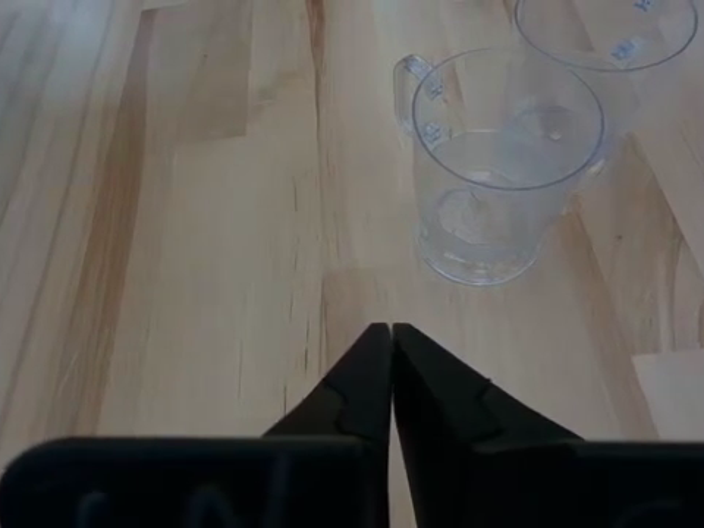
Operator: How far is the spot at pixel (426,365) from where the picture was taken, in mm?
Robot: 81mm.
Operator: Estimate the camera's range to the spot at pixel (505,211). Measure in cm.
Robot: 19.6cm.
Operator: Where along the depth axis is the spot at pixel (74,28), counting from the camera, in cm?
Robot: 38.6cm.
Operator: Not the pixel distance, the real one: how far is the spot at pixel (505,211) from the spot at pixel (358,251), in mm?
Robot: 86mm.
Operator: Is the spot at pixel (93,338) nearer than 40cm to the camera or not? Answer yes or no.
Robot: Yes.
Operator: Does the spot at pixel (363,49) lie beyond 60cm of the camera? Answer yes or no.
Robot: No.
